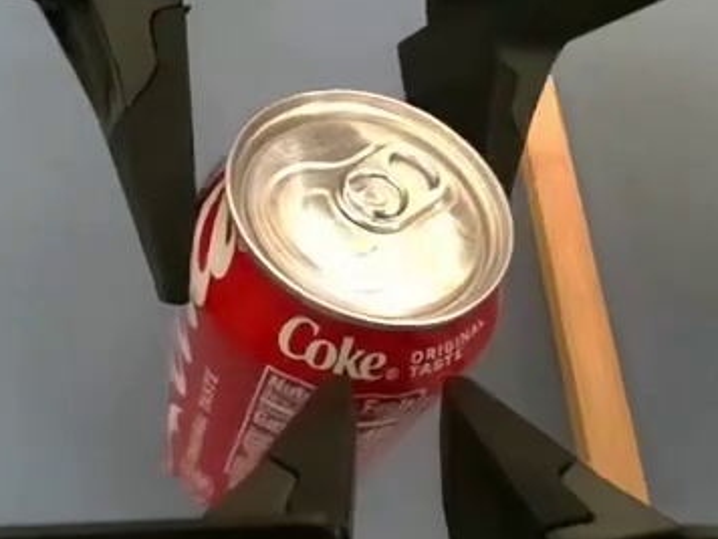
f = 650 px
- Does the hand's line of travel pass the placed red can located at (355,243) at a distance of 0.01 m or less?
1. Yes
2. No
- 2.
